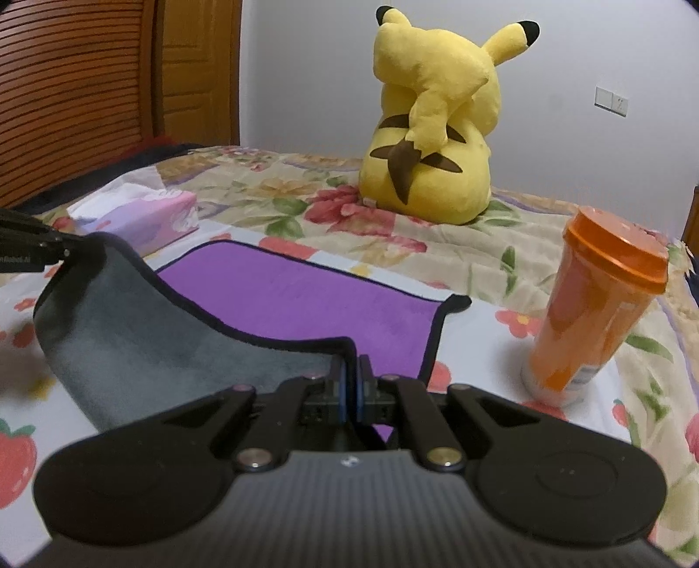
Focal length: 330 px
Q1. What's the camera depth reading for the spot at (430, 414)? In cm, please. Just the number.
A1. 7.3

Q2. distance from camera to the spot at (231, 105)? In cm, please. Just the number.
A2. 156.9

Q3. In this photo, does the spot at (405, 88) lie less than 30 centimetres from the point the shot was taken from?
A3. no

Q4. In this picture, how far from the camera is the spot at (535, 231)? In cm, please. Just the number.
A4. 52.2

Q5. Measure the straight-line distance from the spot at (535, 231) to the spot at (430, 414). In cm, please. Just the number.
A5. 56.7

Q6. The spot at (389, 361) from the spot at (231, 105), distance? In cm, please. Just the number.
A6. 188.4

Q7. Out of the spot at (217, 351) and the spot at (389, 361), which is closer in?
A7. spot at (217, 351)

